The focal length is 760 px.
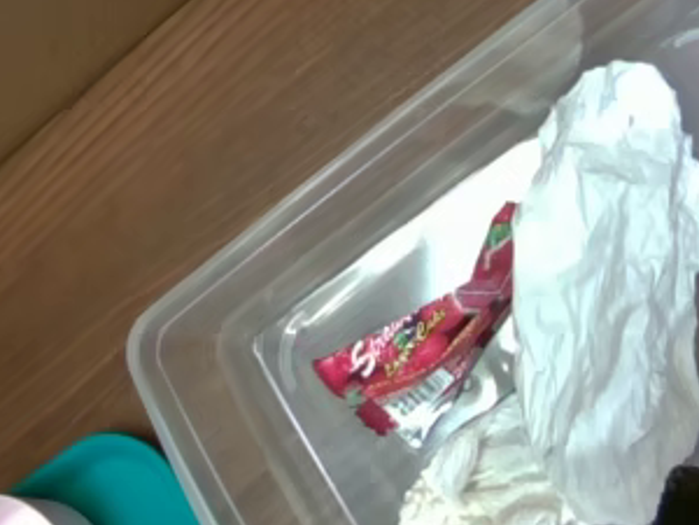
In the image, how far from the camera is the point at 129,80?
1.481 ft

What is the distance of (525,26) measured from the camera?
0.28 meters

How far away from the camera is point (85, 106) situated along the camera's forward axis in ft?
1.51

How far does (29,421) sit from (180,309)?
20.5 cm

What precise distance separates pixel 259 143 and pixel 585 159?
0.602 feet

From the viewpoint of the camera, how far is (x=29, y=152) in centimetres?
46.9

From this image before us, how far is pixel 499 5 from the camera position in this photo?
0.39 meters

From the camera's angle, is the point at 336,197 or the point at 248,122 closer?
the point at 336,197

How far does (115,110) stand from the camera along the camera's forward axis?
0.45 metres

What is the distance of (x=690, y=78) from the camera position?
35.3cm

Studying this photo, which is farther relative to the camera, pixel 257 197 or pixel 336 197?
pixel 257 197

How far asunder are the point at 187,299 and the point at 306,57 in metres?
0.17

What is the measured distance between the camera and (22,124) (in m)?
0.46

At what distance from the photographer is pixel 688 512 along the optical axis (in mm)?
92

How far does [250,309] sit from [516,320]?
0.14m

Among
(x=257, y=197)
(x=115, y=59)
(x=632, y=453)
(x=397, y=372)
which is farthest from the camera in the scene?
(x=115, y=59)

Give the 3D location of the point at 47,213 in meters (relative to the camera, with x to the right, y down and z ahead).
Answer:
(-0.190, -0.031, 0.461)

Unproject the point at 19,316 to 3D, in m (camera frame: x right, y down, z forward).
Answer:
(-0.207, 0.034, 0.460)

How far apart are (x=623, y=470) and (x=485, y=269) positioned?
0.321 feet

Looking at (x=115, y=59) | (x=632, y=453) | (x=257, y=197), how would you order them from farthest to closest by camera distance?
1. (x=115, y=59)
2. (x=257, y=197)
3. (x=632, y=453)

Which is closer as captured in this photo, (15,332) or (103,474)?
(103,474)

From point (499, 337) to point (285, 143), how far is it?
0.511ft

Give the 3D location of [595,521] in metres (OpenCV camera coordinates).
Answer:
(0.095, 0.101, 0.308)
